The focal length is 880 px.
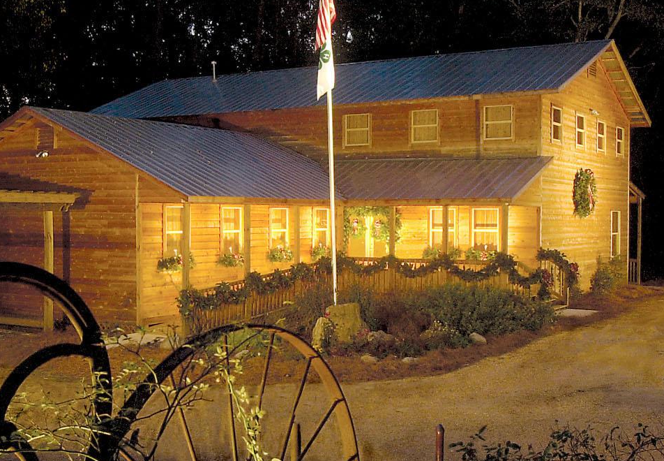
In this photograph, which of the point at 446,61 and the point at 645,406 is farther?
the point at 446,61

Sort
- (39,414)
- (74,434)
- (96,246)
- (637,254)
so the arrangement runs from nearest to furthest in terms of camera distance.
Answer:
(74,434), (39,414), (96,246), (637,254)

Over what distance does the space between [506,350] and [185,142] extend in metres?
11.0

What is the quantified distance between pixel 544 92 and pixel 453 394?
45.7 ft

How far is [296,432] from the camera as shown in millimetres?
4099

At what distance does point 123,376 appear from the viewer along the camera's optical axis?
4.28 meters

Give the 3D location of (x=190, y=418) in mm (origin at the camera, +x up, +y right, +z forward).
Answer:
(-2596, -1956, 12032)

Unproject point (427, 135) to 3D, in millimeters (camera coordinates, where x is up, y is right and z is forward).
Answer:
(2909, 2918, 27273)

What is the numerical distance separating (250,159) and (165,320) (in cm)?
612

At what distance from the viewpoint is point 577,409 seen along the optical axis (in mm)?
12235

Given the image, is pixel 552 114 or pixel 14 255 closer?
pixel 14 255

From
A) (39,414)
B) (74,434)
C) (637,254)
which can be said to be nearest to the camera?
(74,434)

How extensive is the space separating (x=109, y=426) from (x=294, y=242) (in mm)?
22150

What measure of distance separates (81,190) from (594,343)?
11.8 metres

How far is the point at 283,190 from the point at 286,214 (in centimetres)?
283

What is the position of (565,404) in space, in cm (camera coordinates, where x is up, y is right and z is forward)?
(-246, 329, 1264)

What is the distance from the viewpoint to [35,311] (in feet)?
69.4

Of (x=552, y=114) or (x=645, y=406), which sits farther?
(x=552, y=114)

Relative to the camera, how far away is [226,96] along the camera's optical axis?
31581mm

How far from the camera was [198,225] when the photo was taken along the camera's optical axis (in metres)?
21.9

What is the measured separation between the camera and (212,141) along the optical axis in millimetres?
25323

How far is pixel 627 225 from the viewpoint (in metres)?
33.1

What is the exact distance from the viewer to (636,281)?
33.2m
